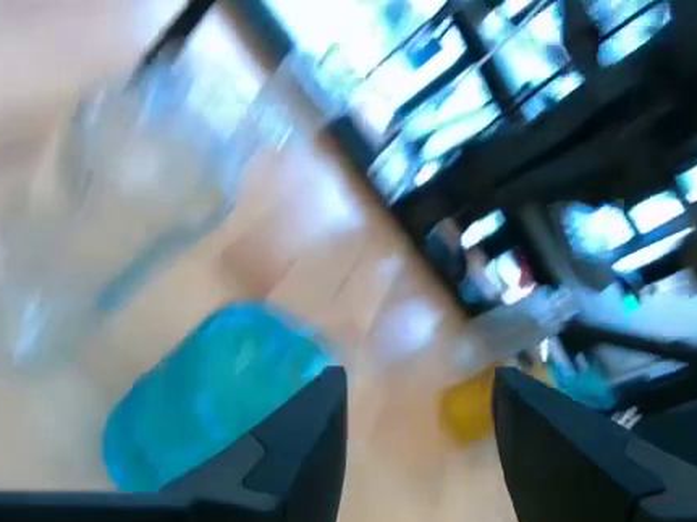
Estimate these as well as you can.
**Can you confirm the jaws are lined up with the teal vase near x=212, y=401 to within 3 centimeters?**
no

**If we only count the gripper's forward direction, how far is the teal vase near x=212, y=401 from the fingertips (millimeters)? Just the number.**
61

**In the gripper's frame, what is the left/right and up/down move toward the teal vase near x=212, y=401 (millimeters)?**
left 65, down 41

